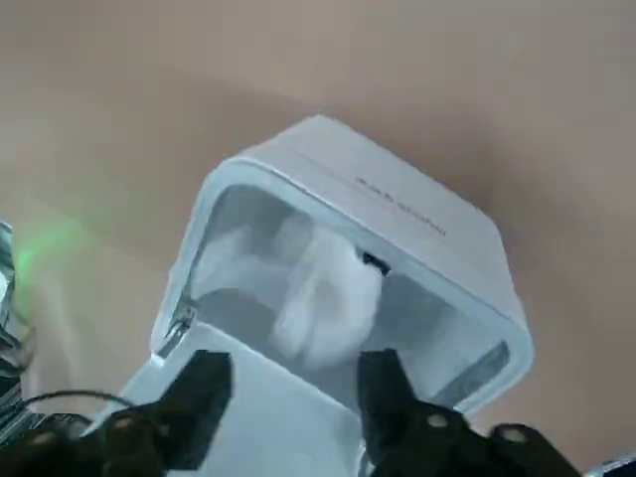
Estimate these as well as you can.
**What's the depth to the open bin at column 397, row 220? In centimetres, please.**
about 16.4 centimetres

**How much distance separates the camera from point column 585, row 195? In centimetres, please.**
about 22.1 centimetres

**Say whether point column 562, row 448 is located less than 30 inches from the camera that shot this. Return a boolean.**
true

